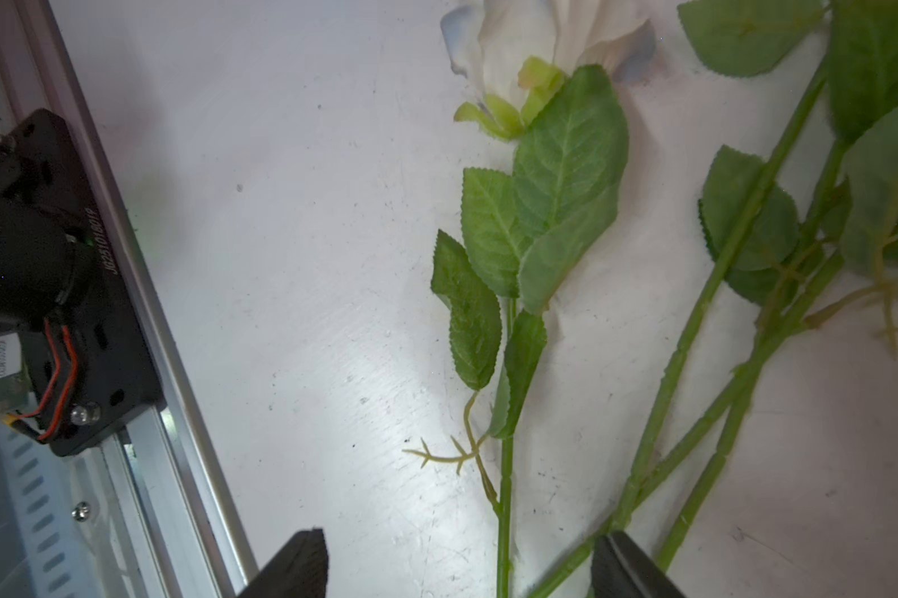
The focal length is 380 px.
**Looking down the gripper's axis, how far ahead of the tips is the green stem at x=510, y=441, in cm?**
6.9

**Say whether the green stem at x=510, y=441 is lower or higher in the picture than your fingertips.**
higher

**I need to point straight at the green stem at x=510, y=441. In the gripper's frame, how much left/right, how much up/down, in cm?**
right 1.8; down 2.5

